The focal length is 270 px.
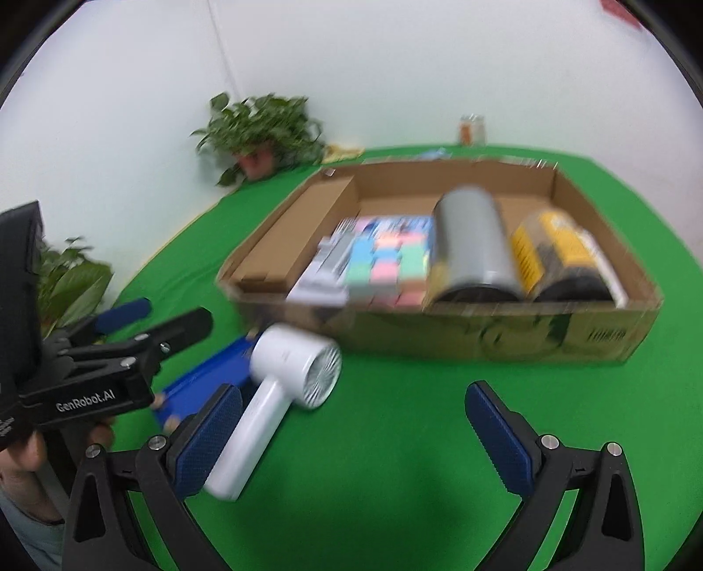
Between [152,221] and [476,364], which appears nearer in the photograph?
[476,364]

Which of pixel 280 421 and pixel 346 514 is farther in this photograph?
pixel 280 421

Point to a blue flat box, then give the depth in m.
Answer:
(207,382), 0.217 m

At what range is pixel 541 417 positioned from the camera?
0.17 meters

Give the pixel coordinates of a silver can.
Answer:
(472, 246)

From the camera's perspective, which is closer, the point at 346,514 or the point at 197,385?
the point at 346,514

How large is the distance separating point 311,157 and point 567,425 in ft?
3.37

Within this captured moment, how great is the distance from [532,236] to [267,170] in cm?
94.4

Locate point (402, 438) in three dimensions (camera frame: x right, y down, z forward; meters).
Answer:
(0.038, 0.106, 0.193)

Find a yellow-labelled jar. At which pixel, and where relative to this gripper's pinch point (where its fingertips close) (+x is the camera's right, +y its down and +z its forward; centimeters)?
(563, 255), offset (16.6, -7.6, 3.8)

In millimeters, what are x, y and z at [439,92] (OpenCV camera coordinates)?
(284, -707, 668)

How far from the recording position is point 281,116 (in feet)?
2.42

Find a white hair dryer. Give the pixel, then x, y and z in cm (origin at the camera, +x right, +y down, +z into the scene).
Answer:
(273, 391), at (-6.5, 6.9, 20.1)

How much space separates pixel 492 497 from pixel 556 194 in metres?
0.48

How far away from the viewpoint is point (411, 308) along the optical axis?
0.19m

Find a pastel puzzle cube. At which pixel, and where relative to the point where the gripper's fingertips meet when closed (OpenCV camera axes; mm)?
[387, 268], offset (22, -62, 62)

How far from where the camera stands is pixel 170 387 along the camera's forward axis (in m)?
0.21

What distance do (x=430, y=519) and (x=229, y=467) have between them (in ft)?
0.51

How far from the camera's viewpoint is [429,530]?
134mm

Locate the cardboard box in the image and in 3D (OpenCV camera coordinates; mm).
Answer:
(505, 338), at (119, 27, 188)

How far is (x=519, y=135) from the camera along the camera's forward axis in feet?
2.21

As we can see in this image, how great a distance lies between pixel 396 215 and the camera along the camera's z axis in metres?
0.43

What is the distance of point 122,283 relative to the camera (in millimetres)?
572
